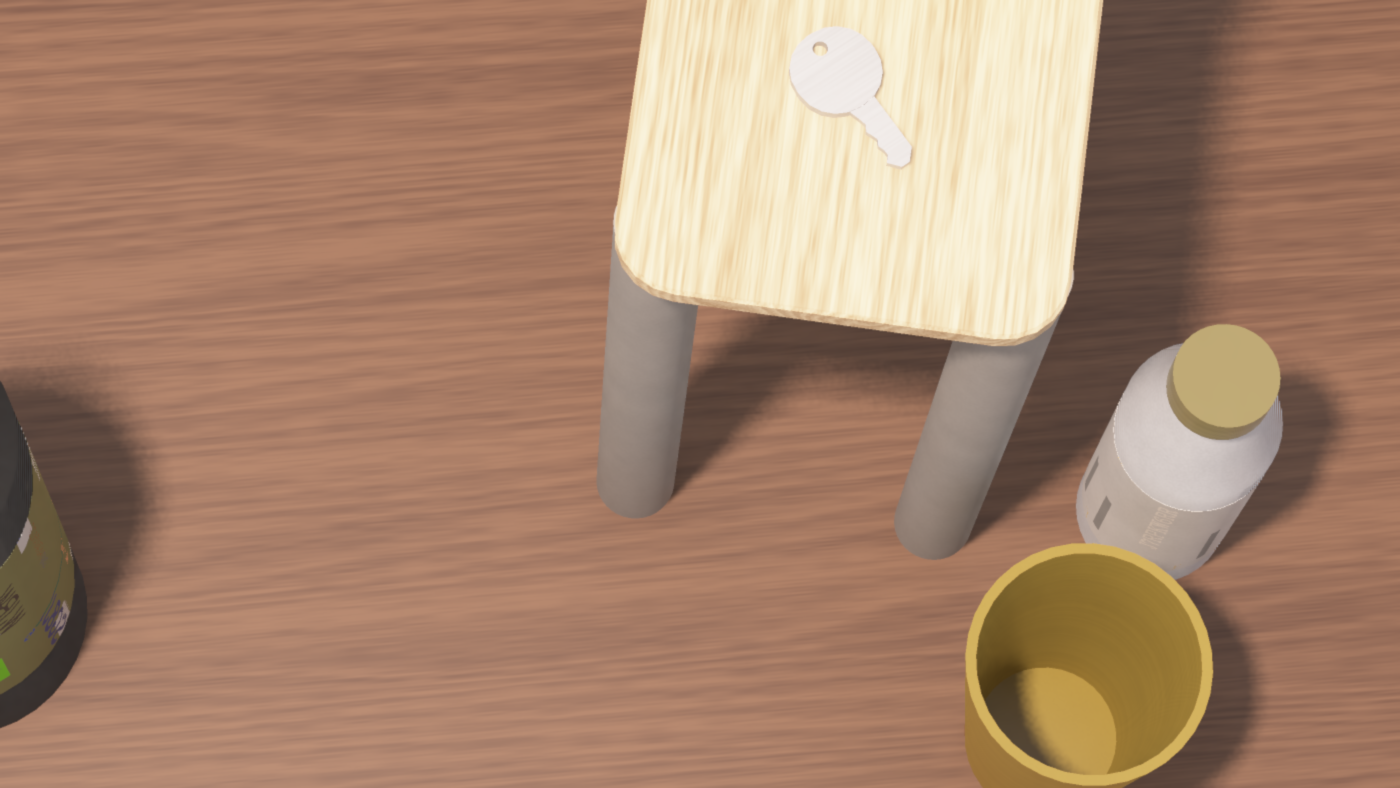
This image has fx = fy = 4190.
The surface at (1073, 19) — depth in m? Return JSON. -> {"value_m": 1.08}
So how far is the bottle at (1184, 449) from the cup at (1082, 671) in m? Return JSON. -> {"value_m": 0.12}
I'd like the distance from the camera to the cup at (1082, 671). [m] Return JSON. -> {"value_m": 1.28}
Out of the key at (847, 86) and the surface at (1156, 718), which is closer in? Return JSON. -> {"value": "key at (847, 86)"}
